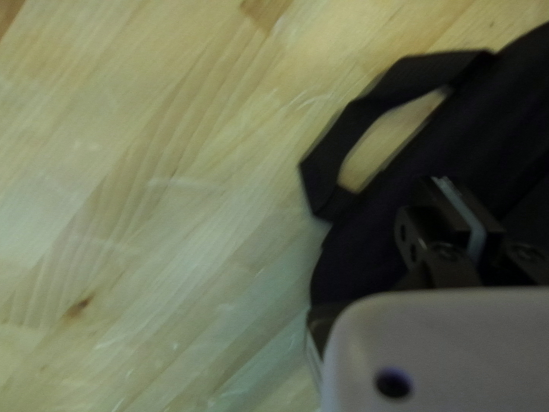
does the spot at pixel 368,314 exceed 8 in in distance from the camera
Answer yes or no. No.
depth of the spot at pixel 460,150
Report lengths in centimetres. 21.5 cm.
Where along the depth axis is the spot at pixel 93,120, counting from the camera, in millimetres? 165 mm.
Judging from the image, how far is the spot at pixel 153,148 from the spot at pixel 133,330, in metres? 0.124 m.
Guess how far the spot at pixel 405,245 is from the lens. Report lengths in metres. 0.154 m.
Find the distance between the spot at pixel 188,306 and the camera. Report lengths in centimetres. 24.9 cm.
